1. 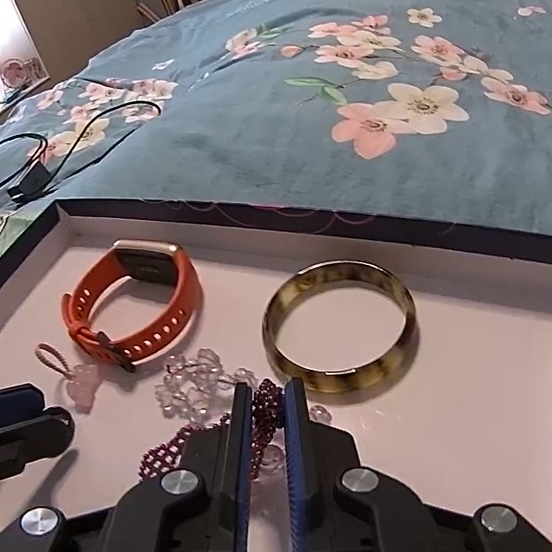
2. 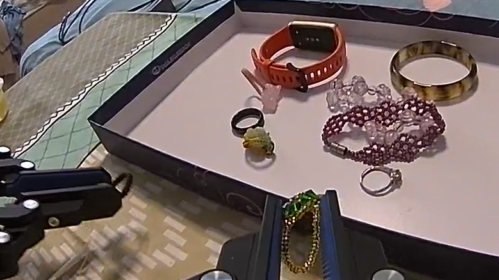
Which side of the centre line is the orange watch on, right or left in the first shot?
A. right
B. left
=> B
